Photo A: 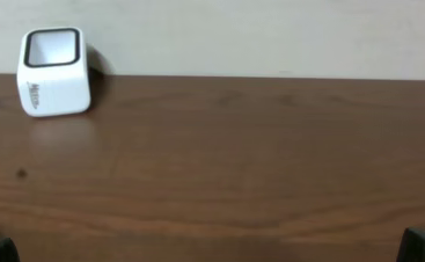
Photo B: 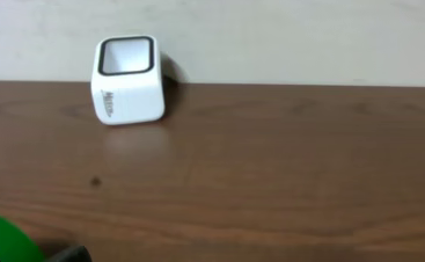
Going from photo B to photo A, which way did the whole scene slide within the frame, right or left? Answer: left
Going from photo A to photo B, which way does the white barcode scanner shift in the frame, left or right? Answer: right
